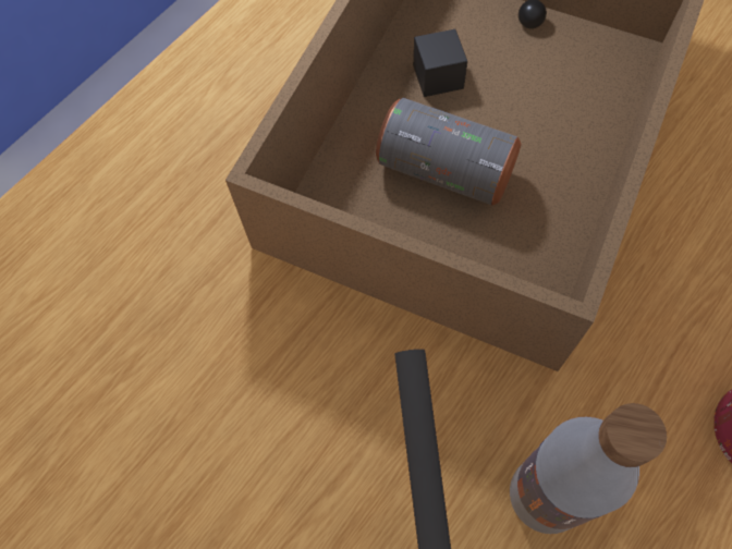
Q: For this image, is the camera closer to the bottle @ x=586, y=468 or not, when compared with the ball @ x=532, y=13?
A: yes
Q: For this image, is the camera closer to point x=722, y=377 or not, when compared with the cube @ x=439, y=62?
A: yes
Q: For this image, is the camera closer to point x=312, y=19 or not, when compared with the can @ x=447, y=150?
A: no
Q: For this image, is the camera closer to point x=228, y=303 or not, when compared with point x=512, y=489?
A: no
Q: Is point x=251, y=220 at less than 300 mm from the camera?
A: no
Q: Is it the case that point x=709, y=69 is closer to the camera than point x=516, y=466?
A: no
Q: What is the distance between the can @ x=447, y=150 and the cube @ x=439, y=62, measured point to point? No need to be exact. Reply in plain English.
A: Straight line: 117 mm.
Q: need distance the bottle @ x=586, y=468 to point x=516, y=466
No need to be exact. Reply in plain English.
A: It's about 179 mm.
